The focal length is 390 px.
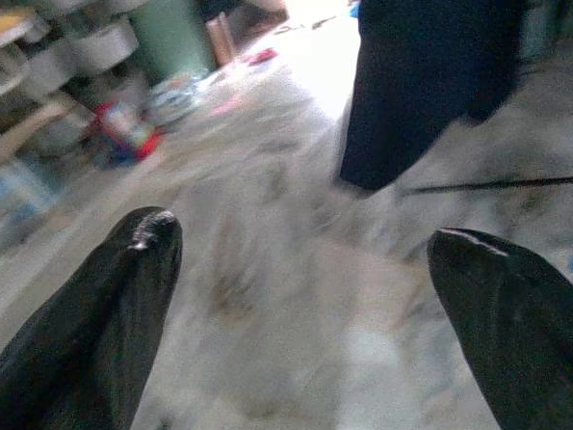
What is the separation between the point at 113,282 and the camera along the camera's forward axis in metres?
0.066

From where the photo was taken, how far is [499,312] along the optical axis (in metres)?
0.074

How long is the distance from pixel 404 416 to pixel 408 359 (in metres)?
0.113

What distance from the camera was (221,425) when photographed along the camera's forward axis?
0.825 meters

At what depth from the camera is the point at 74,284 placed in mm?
65

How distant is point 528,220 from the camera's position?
3.230 feet

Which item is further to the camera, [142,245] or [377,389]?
[377,389]

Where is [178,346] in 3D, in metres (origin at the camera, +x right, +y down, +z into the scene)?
(-0.267, 0.325, 0.977)

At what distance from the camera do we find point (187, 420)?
84.7 cm

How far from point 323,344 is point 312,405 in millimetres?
129

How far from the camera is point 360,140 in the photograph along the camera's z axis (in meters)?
0.491

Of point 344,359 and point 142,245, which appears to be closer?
point 142,245

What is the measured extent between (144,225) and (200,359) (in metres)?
0.937

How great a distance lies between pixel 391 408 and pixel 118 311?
82.9cm

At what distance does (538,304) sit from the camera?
0.211 feet

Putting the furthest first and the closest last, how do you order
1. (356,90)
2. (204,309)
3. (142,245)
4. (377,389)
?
1. (204,309)
2. (377,389)
3. (356,90)
4. (142,245)

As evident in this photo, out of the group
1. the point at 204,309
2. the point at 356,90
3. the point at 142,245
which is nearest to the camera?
the point at 142,245

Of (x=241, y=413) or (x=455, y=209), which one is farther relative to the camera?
(x=455, y=209)

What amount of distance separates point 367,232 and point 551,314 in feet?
3.468

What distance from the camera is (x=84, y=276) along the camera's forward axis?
0.067 metres

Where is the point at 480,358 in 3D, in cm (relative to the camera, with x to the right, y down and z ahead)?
(3.9, 2.9, 8.0)

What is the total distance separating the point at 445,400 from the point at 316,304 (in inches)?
13.43

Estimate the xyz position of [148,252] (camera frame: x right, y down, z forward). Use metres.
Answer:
(-0.027, 0.007, 0.076)
